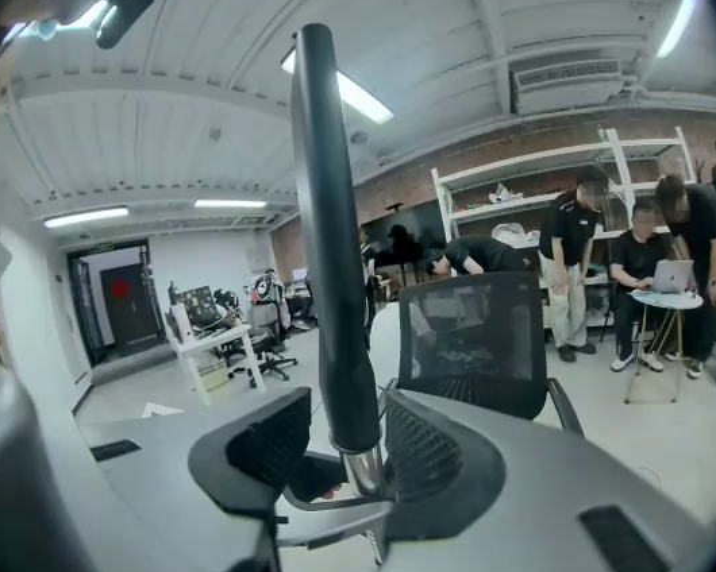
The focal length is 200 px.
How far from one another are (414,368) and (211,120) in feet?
9.255

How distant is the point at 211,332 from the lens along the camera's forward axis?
1510 millimetres

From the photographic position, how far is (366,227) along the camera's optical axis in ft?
10.253

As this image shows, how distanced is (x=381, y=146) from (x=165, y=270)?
198.78 inches

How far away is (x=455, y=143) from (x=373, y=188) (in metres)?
1.499

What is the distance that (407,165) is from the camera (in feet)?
9.732

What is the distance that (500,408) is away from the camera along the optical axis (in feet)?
1.807

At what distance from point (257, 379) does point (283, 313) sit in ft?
2.932

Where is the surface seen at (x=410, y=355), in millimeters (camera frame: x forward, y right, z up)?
(710, 189, -250)

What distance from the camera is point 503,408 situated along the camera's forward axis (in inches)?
21.51

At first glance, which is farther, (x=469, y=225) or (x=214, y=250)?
(x=214, y=250)

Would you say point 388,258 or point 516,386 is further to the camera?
point 388,258

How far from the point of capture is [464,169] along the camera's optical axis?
98.22 inches

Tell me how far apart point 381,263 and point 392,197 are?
1136 mm

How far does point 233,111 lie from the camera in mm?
1447

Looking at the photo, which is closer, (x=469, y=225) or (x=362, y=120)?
(x=362, y=120)

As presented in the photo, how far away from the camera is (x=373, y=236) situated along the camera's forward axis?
10.119ft

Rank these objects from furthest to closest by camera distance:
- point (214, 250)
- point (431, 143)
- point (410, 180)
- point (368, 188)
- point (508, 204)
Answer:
point (214, 250) → point (368, 188) → point (410, 180) → point (431, 143) → point (508, 204)

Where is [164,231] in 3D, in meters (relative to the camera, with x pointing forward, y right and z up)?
(3.224, -4.078, 1.190)

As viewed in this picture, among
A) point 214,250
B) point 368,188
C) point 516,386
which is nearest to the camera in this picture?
point 516,386

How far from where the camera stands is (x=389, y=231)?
2906mm

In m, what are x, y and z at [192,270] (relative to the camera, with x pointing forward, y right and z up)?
(3.909, -3.817, 0.377)

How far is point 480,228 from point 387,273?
5.164 ft
